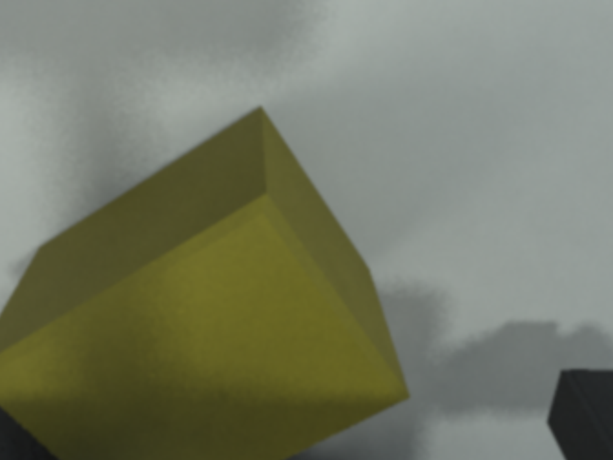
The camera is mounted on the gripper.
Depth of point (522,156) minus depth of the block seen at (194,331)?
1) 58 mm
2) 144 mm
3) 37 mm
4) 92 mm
3) 37 mm
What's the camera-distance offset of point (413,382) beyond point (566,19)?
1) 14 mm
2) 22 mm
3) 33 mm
3) 33 mm
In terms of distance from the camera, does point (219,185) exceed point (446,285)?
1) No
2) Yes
1) No
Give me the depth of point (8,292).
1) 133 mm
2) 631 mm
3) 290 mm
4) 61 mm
1) 133 mm
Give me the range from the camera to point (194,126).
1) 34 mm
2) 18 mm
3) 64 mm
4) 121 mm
4) 121 mm
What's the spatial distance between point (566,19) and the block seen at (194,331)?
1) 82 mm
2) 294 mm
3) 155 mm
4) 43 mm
1) 82 mm
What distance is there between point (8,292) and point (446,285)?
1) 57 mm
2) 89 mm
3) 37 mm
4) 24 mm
2) 89 mm
